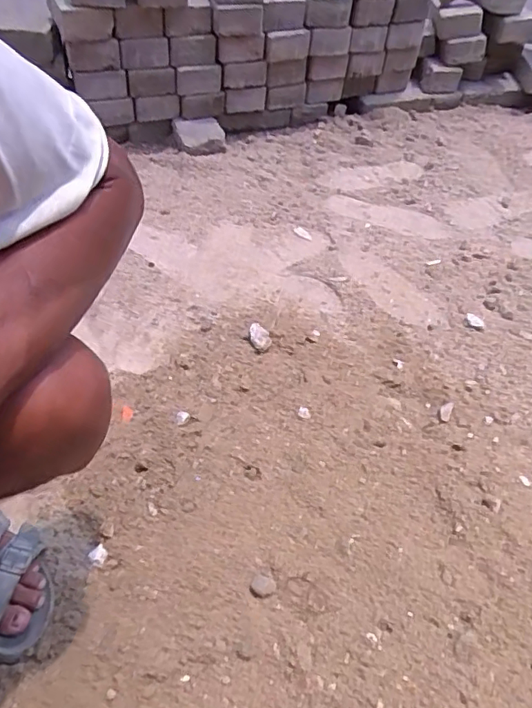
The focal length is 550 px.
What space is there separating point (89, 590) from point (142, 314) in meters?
0.45

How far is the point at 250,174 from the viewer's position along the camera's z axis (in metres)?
1.23

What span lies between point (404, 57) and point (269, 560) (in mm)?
1235

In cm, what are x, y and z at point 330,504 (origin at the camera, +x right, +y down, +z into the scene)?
(8.5, 19.6, 72.9)

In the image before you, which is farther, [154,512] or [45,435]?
[154,512]

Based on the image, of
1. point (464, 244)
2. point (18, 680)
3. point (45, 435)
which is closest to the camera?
point (45, 435)

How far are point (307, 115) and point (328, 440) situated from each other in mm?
924

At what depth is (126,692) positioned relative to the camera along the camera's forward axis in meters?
0.56

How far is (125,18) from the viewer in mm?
1079

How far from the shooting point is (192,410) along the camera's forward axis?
75.9cm

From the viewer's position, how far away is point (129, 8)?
1.06 meters

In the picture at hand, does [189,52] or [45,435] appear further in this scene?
[189,52]

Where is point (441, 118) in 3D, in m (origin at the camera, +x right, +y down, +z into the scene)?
(0.469, -0.629, 1.451)

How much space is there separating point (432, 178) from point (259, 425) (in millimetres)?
804

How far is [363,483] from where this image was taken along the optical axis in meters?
0.75

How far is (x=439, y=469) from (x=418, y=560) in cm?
13.4

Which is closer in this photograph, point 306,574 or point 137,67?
point 306,574

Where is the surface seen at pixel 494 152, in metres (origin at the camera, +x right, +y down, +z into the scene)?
(0.560, -0.494, 1.331)

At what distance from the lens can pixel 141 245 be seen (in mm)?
1056

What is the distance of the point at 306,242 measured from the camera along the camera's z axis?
1095 millimetres

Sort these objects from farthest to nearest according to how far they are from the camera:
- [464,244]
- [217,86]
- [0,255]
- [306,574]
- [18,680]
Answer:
[217,86] → [464,244] → [306,574] → [18,680] → [0,255]

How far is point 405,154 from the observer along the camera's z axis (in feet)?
4.41

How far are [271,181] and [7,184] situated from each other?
1.00 meters
